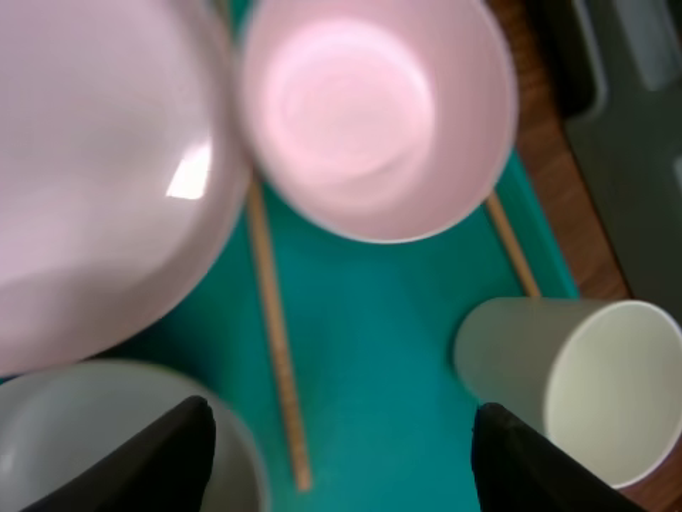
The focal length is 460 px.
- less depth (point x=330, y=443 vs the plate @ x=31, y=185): the plate @ x=31, y=185
